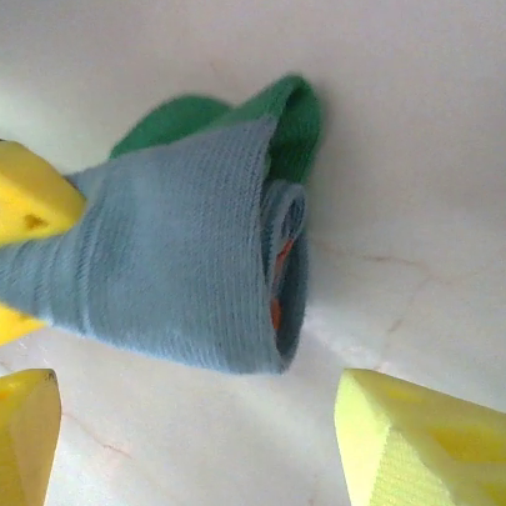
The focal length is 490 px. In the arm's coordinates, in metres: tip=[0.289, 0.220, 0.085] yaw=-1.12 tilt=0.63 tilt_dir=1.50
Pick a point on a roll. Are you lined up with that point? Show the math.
Roll: pixel (169, 256)
Going straight down, the gripper lands at: (257, 345)
Offset right in the picture ≈ -0.022 m
Offset up in the picture ≈ 0.019 m
Picture right, in the arm's axes = (cos(yaw), sin(yaw)) = (cos(-1.12), sin(-1.12)) = (0.436, -0.900)
Picture up, in the arm's axes = (-sin(yaw), cos(yaw)) = (0.900, 0.436)
Move = offset right × picture right + offset up × picture up = -0.022 × (0.436, -0.900) + 0.019 × (0.900, 0.436) = (0.008, 0.028) m
Target = tip + move = (0.289, 0.220) + (0.008, 0.028) = (0.297, 0.248) m
Distance to move = √(0.008² + 0.028²) = 0.029 m
Lined up (within 0.02 m)? 0.029 ≥ 0.02, so no
